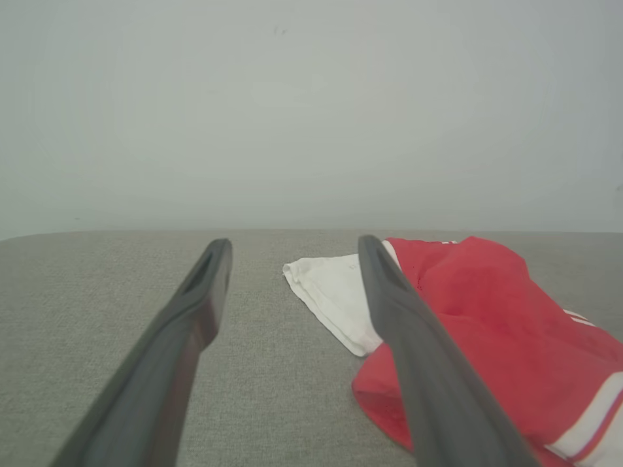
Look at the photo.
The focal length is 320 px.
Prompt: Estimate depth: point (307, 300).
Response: About 31.3 centimeters

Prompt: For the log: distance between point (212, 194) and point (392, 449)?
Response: About 49.4 centimeters

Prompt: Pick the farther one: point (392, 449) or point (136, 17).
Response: Point (136, 17)

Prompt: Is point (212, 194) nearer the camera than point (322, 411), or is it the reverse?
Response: Point (322, 411)

